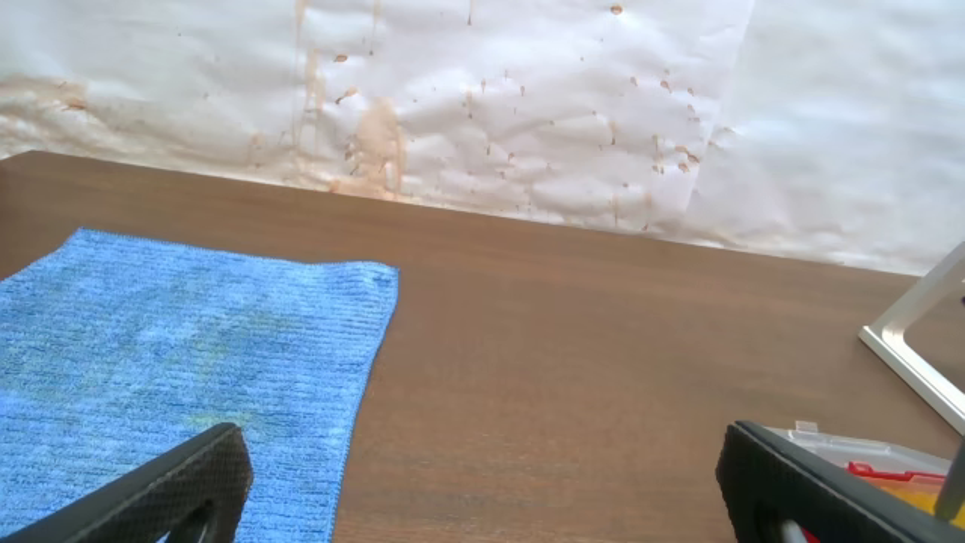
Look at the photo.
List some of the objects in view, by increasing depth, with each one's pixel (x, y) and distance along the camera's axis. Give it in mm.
1. blue cloth: [116, 352], 326 mm
2. clear plastic container: [878, 454], 340 mm
3. silver metal stand: [885, 337], 460 mm

